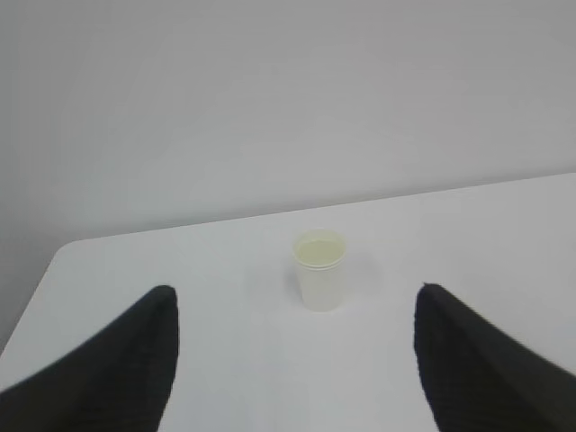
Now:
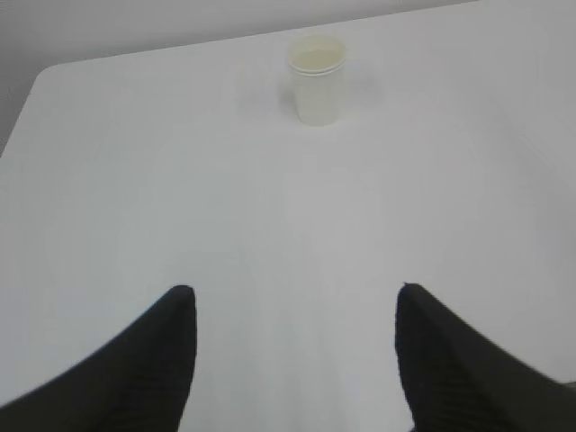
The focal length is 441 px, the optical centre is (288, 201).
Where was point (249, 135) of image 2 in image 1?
[254, 320]
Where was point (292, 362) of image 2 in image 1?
out of view
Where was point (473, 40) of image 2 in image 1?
[463, 227]
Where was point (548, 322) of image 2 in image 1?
out of view
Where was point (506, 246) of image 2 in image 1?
out of view
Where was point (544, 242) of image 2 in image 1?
out of view
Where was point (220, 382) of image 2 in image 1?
out of view
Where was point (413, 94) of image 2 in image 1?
[411, 281]
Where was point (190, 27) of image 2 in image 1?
[203, 207]
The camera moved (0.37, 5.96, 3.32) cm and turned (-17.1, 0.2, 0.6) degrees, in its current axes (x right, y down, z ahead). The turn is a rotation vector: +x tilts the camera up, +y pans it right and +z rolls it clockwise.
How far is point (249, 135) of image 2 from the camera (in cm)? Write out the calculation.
Same point in image 1: (254, 320)
Lens distortion: small
With the camera's turn undone = (254, 320) rotated by (17.1, -0.2, -0.6) degrees = (254, 186)
Shift in y = 186 - 135 = 51 px
Pixels from centre = 186 - 201 = -15 px
Depth = (focal length * move down - pixels from centre * move ahead) / shift = (441 * 5.96 - (-15) * 3.32) / 51 = (2628.36 - (-49.8)) / 51 = 2678.16 / 51 = 52.5 cm
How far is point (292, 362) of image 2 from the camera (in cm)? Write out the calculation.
Same point in image 1: out of view, so can't triangulate
Depth by eye: about 34.8 cm
